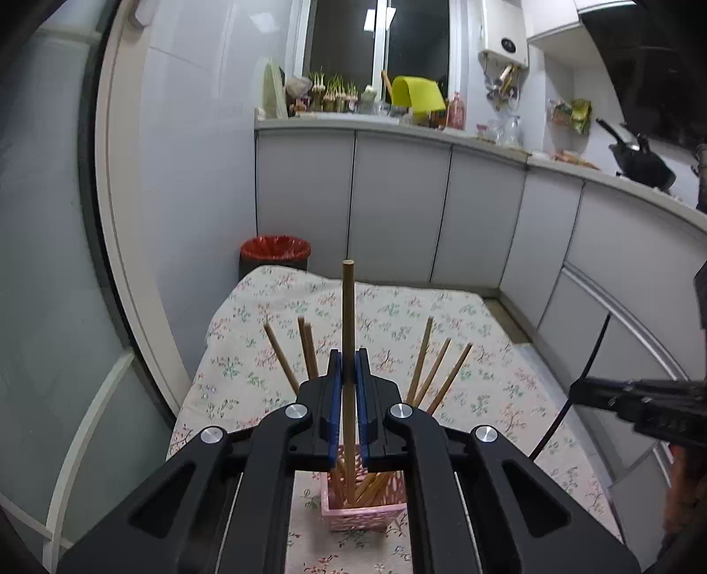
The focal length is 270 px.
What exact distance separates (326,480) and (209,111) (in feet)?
2.657

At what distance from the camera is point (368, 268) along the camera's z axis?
1.222 metres

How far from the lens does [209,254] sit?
69.8 cm

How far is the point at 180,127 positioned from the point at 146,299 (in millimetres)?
423

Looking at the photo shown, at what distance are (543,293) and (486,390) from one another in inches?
30.99

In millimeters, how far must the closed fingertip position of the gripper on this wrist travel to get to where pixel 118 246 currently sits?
271

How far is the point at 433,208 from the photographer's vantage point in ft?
3.573

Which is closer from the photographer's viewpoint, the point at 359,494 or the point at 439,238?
the point at 359,494

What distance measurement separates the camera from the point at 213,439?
0.061 metres

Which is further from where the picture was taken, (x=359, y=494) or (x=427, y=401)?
(x=427, y=401)

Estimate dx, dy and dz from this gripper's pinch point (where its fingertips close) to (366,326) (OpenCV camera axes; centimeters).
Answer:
(3.7, 3.6, 41.7)

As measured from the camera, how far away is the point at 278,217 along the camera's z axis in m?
1.099

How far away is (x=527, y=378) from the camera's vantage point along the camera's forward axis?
1.390 feet

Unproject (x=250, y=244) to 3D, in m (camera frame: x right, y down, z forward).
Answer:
(-0.370, -0.179, 0.980)

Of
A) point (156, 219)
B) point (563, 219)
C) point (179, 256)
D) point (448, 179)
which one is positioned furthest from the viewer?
point (448, 179)

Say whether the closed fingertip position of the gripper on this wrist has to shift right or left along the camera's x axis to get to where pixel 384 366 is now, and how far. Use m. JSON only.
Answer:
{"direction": "right", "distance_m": 0.063}

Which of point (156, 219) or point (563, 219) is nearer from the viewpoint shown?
point (156, 219)

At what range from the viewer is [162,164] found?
1.353ft

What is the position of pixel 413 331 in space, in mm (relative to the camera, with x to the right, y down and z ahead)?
(134, 81, 545)

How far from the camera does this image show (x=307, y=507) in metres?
0.236

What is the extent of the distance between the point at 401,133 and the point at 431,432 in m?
1.100

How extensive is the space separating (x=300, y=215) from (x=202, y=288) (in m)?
0.567

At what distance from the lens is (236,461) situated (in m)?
0.061

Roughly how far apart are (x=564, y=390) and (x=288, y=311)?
3.378 ft

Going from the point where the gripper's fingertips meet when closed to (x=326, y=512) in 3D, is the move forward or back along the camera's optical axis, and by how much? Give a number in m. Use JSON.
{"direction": "forward", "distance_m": 0.032}

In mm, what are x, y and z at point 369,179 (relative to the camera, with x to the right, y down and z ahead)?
(84, -452, 1028)

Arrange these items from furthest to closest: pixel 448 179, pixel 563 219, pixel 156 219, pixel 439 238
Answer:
pixel 439 238, pixel 448 179, pixel 563 219, pixel 156 219
